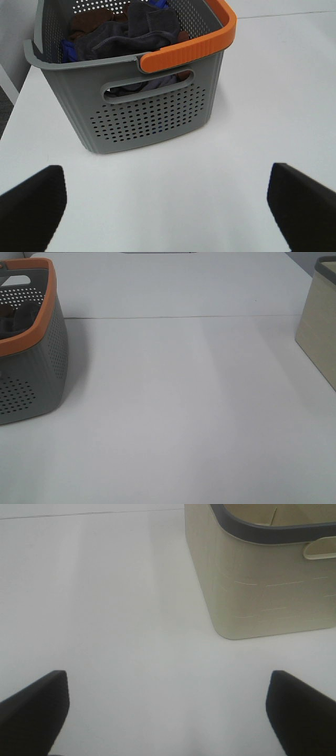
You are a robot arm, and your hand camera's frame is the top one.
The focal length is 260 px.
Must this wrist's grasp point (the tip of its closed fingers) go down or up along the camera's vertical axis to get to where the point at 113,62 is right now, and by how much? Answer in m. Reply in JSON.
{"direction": "up", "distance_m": 0.087}

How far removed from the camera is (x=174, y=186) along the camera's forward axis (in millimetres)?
388

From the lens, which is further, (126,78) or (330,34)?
(330,34)

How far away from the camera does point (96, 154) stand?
0.431 meters

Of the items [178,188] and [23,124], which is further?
[23,124]

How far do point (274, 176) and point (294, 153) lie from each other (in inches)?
13.46

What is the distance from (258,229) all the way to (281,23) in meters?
0.549

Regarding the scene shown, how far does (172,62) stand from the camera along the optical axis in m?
0.300

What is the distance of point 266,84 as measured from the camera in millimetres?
529

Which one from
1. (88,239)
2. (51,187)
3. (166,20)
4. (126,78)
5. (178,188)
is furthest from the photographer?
(166,20)

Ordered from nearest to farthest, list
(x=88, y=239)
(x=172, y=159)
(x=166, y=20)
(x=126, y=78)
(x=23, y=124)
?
(x=126, y=78) → (x=88, y=239) → (x=172, y=159) → (x=23, y=124) → (x=166, y=20)

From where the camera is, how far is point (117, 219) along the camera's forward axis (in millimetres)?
357

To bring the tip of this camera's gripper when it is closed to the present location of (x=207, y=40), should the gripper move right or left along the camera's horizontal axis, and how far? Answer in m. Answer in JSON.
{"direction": "right", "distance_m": 0.047}

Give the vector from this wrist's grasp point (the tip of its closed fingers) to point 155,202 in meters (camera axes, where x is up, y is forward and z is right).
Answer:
(-0.094, 0.251, -0.017)

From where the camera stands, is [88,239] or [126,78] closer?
[126,78]

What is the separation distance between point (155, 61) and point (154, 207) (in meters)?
0.206

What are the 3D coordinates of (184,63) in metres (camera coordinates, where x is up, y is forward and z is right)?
(0.061, 0.309, 0.021)

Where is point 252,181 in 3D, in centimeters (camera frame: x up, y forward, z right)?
(-9.9, 38.9, 12.7)

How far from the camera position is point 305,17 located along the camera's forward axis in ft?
2.294

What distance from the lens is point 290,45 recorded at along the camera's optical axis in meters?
0.617

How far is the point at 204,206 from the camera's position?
1.201 feet

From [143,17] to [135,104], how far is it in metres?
0.265

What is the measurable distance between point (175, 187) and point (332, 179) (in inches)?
9.14

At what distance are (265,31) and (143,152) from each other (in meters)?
0.459

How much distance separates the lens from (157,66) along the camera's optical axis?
0.972 ft

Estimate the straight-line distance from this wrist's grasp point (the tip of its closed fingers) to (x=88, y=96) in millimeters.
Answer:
225

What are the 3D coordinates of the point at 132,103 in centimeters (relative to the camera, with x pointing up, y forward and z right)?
(1.5, 34.3, -4.6)
